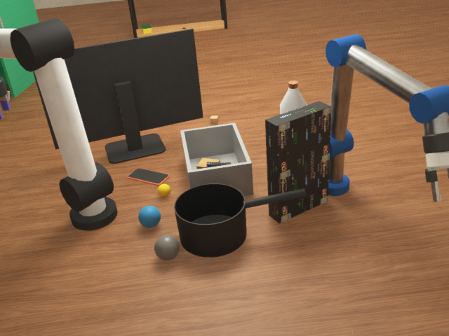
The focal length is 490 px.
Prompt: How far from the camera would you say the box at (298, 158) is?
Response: 1.39 m

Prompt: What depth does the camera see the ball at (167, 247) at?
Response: 1.32 m

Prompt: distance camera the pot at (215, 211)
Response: 1.51 m

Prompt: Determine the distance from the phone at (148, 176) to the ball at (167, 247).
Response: 0.47 m

